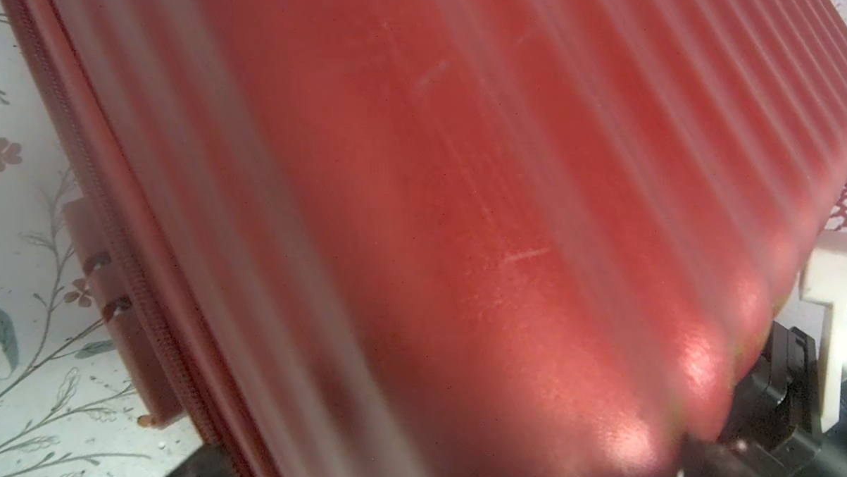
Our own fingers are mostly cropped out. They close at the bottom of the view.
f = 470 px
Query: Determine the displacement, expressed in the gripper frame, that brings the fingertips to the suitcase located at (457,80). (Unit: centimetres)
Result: left by 0.2, up by 6.7, forward by 2.4
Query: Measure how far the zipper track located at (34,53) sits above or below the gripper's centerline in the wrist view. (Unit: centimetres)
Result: up by 6.9
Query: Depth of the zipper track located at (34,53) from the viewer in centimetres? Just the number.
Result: 9.9
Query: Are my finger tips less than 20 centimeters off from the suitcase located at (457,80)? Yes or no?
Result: yes
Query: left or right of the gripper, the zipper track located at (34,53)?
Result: left
